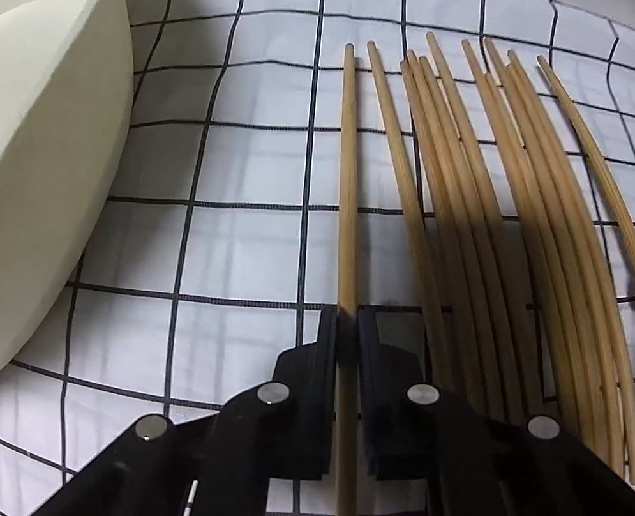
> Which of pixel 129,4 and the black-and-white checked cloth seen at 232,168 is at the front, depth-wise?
I'd say the black-and-white checked cloth seen at 232,168.
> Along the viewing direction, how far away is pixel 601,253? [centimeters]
I'd estimate 14.0 centimeters.
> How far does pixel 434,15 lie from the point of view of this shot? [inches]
It's roughly 7.2 inches from the lens.
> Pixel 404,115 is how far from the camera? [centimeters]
It's 16.9 centimeters away.
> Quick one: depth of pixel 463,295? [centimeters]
Depth: 13.8 centimeters.
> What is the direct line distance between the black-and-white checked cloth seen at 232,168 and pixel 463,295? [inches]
I'd say 4.2 inches.
